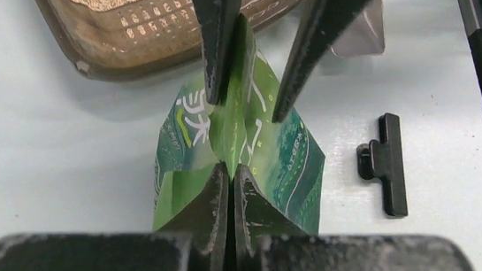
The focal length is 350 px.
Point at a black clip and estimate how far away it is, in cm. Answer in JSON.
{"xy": [380, 160], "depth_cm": 32.8}
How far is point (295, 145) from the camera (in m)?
0.226
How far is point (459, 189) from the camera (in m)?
0.339
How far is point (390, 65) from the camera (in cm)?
38.2
